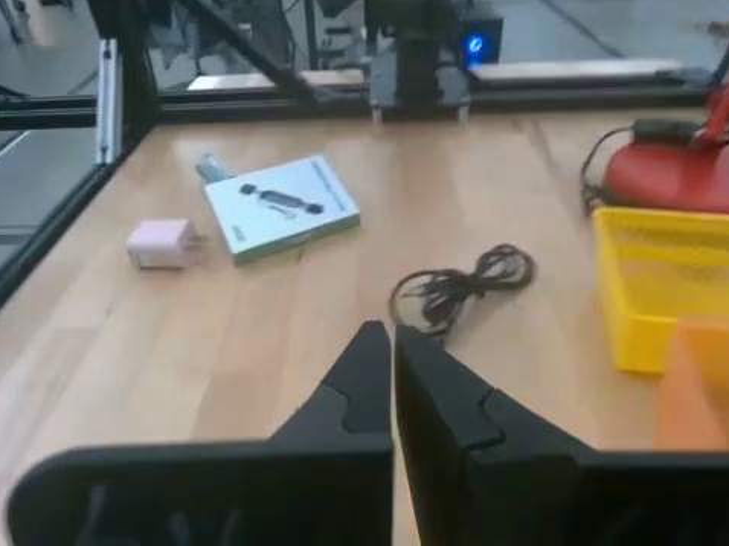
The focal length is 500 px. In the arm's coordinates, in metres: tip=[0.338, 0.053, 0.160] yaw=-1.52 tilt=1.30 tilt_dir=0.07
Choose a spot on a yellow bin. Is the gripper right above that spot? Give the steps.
Yellow bin: at (706, 266)
Going straight down, the gripper lands: below the image
Gap right in the image: about 0.228 m
Gap up in the image: about 0.211 m
Image right, in the arm's axes = (cos(yaw), sin(yaw)) = (cos(-1.52), sin(-1.52)) = (0.051, -0.999)
Image up, in the arm's axes = (-sin(yaw), cos(yaw)) = (0.999, 0.051)
Move = gap right * image right + gap up * image up = 0.228 * (0.051, -0.999) + 0.211 * (0.999, 0.051) = (0.222, -0.217) m
Target = tip + move = (0.338, 0.053) + (0.222, -0.217) = (0.560, -0.164) m
Length of the move = sqrt(0.222^2 + (-0.217)^2) = 0.310 m
Lined up (within 0.02 m)? 0.310 >= 0.02, so no
